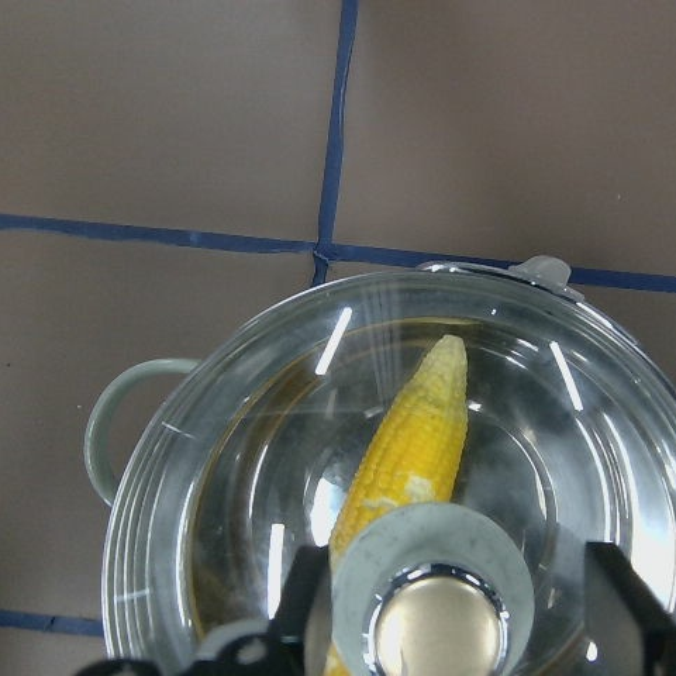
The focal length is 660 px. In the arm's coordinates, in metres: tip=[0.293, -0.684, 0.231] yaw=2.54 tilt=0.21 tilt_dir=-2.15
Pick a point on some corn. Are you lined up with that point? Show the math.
Corn: pixel (409, 465)
Where the gripper would land: (444, 528)
Error right in the picture ≈ -0.013 m
Error up in the picture ≈ 0.013 m
Picture right, in the arm's axes = (cos(yaw), sin(yaw)) = (cos(2.54), sin(2.54)) = (-0.824, 0.566)
Picture up, in the arm's axes = (-sin(yaw), cos(yaw)) = (-0.566, -0.824)
Move = error right × picture right + error up × picture up = -0.013 × (-0.824, 0.566) + 0.013 × (-0.566, -0.824) = (0.003, -0.018) m
New position = tip + move = (0.293, -0.684) + (0.003, -0.018) = (0.296, -0.702) m
Length of the move = √(0.003² + (-0.018)²) = 0.018 m
Lined up (within 0.02 m)? 0.018 < 0.02, so yes
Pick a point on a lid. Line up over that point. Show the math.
Lid: pixel (583, 449)
Where the gripper would land: (444, 528)
Error right in the picture ≈ 0.078 m
Error up in the picture ≈ 0.016 m
Picture right, in the arm's axes = (cos(yaw), sin(yaw)) = (cos(2.54), sin(2.54)) = (-0.824, 0.566)
Picture up, in the arm's axes = (-sin(yaw), cos(yaw)) = (-0.566, -0.824)
Move = error right × picture right + error up × picture up = 0.078 × (-0.824, 0.566) + 0.016 × (-0.566, -0.824) = (-0.073, 0.031) m
New position = tip + move = (0.293, -0.684) + (-0.073, 0.031) = (0.220, -0.653) m
Length of the move = √((-0.073)² + 0.031²) = 0.079 m
Lined up before moving (within 0.02 m)? 0.079 ≥ 0.02, so no
